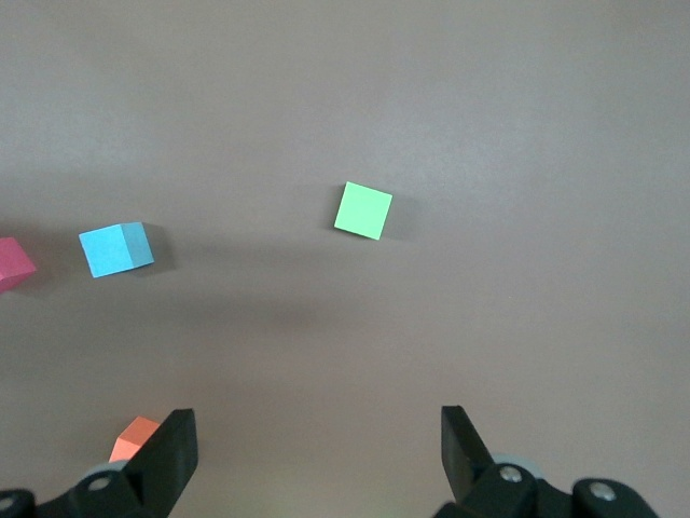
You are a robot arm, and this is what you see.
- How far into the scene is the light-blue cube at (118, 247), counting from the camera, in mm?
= 549
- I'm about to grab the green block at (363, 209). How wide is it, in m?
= 0.062
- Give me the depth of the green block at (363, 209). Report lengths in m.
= 0.533
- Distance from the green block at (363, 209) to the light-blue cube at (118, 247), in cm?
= 32.8
